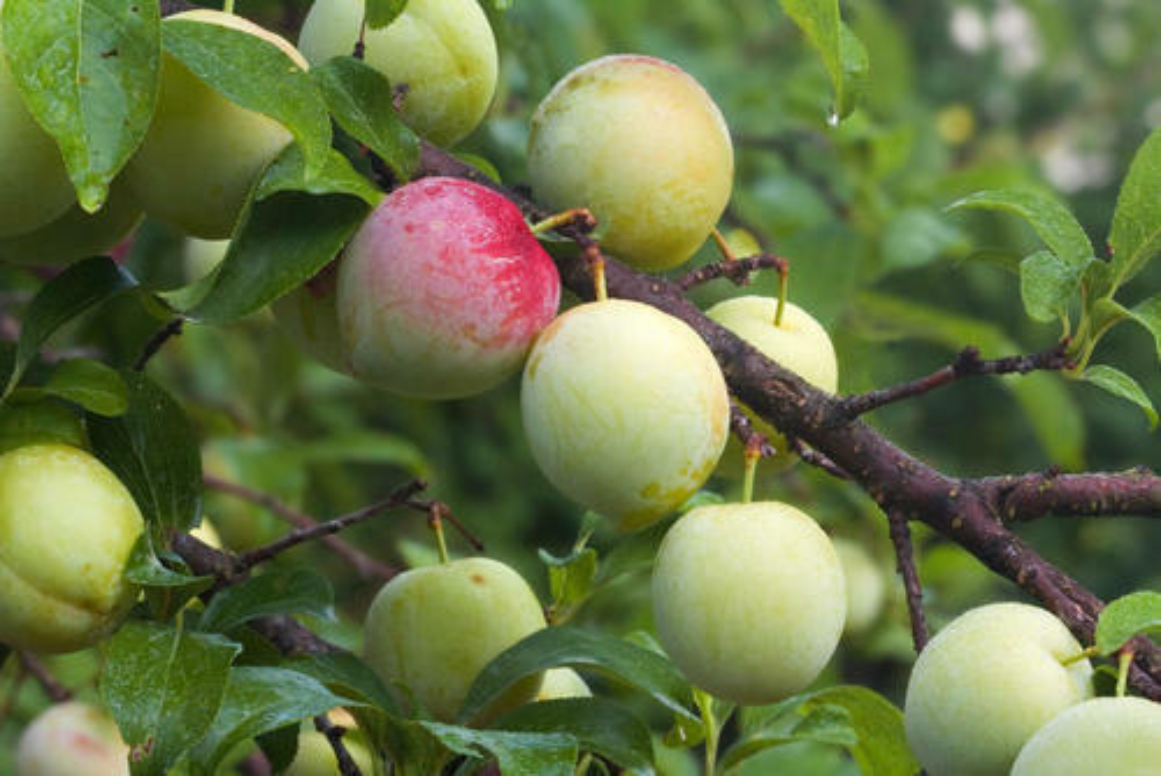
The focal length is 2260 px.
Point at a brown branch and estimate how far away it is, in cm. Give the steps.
Position in the image: (955, 372)
Endpoints: (841, 405), (1064, 347)
Size in pixels = √((1064 − 841)² + (405 − 347)²) = 230 px
Actual size ≈ 4.2 cm
Distance from the camera = focal length × actual size / size in pixels = 2260 × 4.2 / 230 = 41.3 cm
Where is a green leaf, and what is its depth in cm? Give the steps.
Position in the image: (579, 656)
Endpoints: (486, 667), (676, 670)
Size in pixels = √((676 − 486)² + (670 − 667)²) = 190 px
Actual size ≈ 3.8 cm
Distance from the camera = focal length × actual size / size in pixels = 2260 × 3.8 / 190 = 45.2 cm
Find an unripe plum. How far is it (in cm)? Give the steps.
Position in the image: (623, 410)
Endpoints: (581, 305), (667, 512)
Size in pixels = √((667 − 581)² + (512 − 305)²) = 224 px
Actual size ≈ 4.0 cm
Distance from the camera = focal length × actual size / size in pixels = 2260 × 4.0 / 224 = 40.4 cm
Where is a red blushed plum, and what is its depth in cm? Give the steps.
Position in the image: (444, 291)
Endpoints: (368, 382), (514, 205)
Size in pixels = √((514 − 368)² + (382 − 205)²) = 229 px
Actual size ≈ 4.2 cm
Distance from the camera = focal length × actual size / size in pixels = 2260 × 4.2 / 229 = 41.4 cm
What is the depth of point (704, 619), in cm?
41.0
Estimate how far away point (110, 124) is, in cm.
38.8
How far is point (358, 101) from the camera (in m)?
0.423
